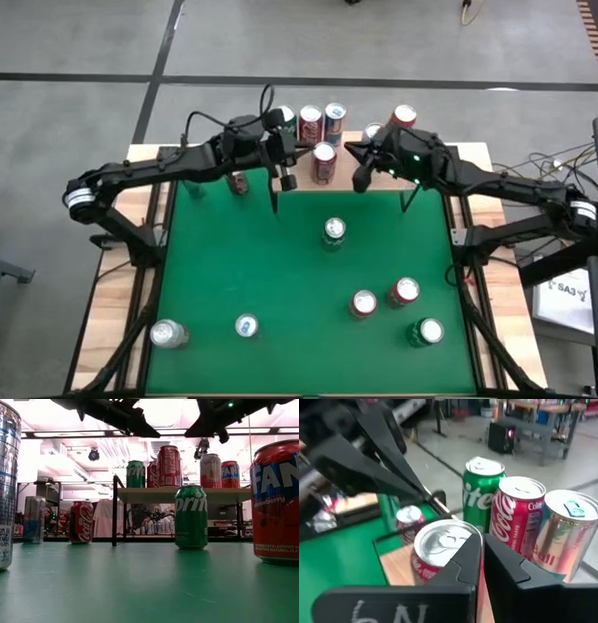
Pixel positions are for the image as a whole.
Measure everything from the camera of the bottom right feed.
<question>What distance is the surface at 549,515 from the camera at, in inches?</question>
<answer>Approximately 7.0 inches.</answer>
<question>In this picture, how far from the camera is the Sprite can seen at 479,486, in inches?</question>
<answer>Approximately 10.5 inches.</answer>
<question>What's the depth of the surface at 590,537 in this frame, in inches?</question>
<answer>Approximately 6.7 inches.</answer>
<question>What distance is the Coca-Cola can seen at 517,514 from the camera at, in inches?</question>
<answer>Approximately 8.5 inches.</answer>
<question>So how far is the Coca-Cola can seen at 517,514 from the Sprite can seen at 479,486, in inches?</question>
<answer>Approximately 2.8 inches.</answer>
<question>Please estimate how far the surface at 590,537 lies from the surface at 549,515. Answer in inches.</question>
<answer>Approximately 1.6 inches.</answer>
